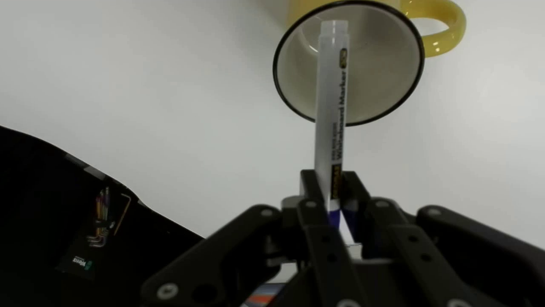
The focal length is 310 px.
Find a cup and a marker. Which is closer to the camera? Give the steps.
Cup: pixel (383, 81), depth ≈ 24.0 cm
Marker: pixel (332, 107), depth ≈ 15.0 cm
Depths: 15.0 < 24.0
Closer to the camera: marker
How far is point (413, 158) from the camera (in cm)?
39.1
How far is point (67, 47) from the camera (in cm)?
32.1
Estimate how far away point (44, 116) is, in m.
0.41
